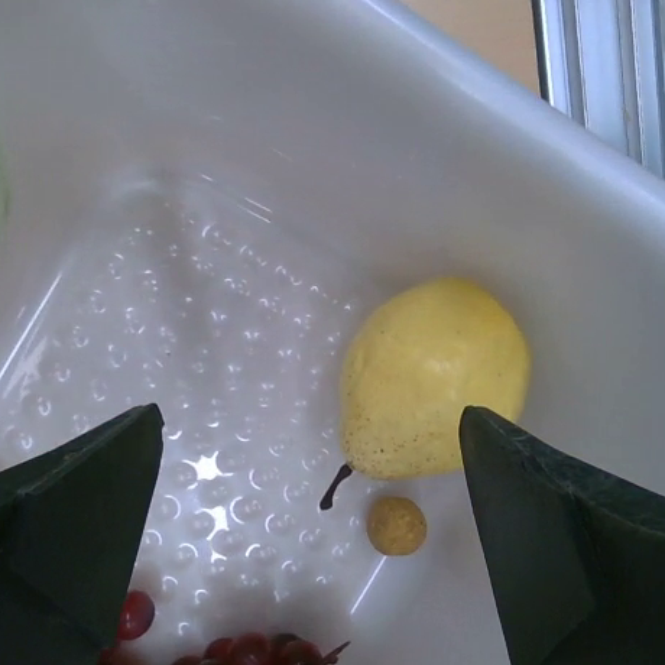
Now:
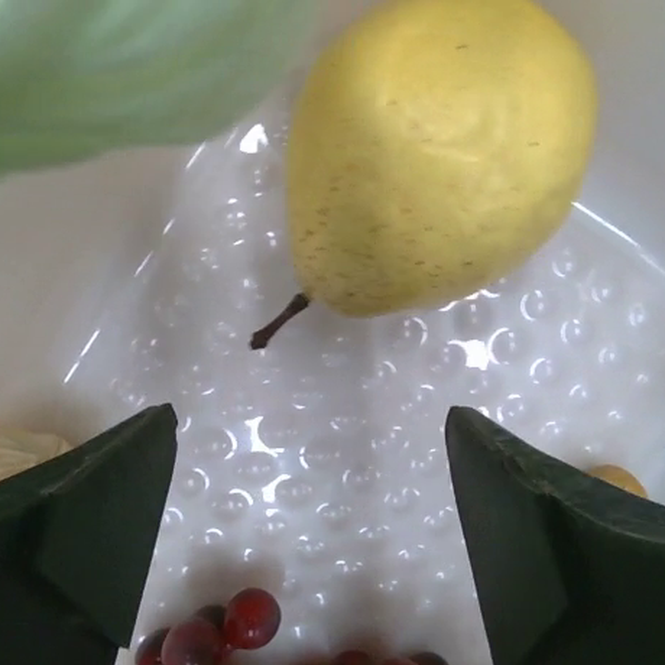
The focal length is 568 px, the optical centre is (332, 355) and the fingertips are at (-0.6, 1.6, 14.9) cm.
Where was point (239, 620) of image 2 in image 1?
[121, 616]
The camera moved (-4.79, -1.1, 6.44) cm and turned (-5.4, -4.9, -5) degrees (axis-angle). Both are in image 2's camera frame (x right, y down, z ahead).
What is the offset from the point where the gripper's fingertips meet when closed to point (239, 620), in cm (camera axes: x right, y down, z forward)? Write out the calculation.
In image 1: (121, 616)
Lens distortion: small
With the camera's turn undone = (121, 616) rotated by (5.4, 4.9, 5) degrees = (163, 532)
Parallax in y = 532 − 620 = -88 px
Pixels from centre = 532 − 355 = 177 px
Depth = (focal length × move down − pixels from centre × move ahead) ÷ parallax = (568 × (-1.1) − 177 × 6.44) ÷ (-88) = (-624.8 − 1139.88) ÷ (-88) = -1764.68 ÷ (-88) = 20.1 cm
Right of the camera = (x − centre x) × depth ÷ focal length = (239 − 332) × 20.1 ÷ 568 = -3.3 cm
Down from the camera = (y − centre y) × depth ÷ focal length = (620 − 355) × 20.1 ÷ 568 = 9.4 cm
Offset = (right, down, depth) − fingertips = (-3.3, 9.4, 20.1) − (-0.6, 1.6, 14.9) = (-2.7, 7.8, 5.2) cm
If I closed now, would that point be between the fingertips? no
